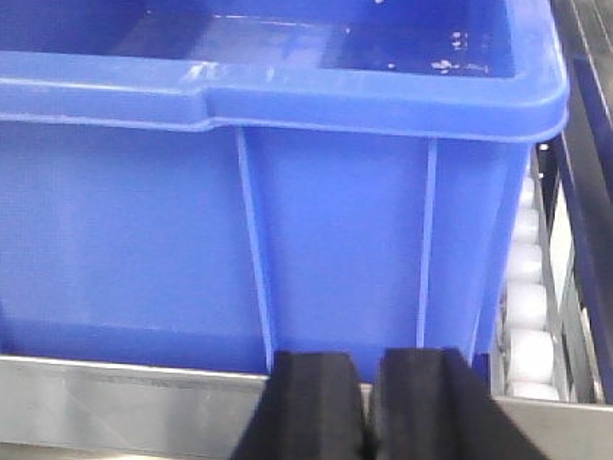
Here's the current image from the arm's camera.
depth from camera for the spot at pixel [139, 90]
~23.4 cm
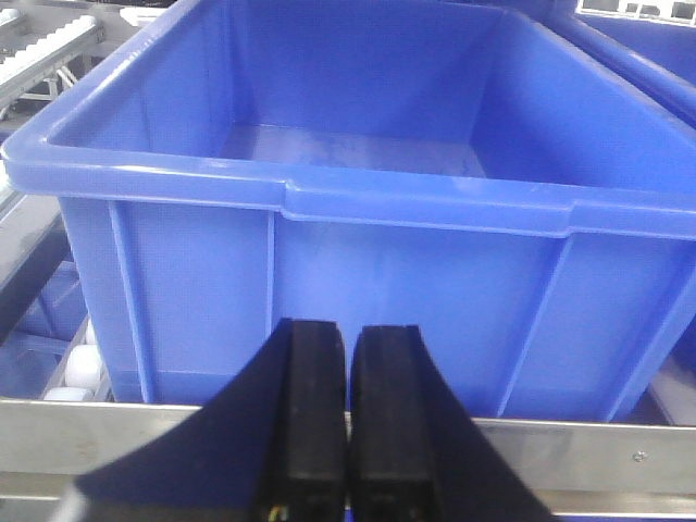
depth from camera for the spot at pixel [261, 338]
~29.1 cm
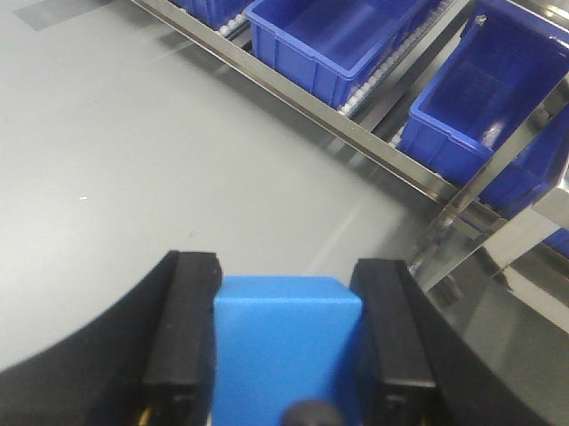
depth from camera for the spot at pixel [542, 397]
~110.5 cm
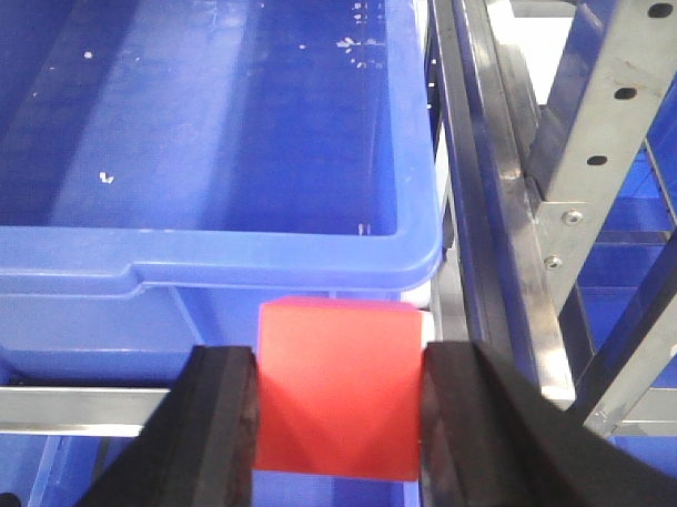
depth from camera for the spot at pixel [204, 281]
~21.1 cm
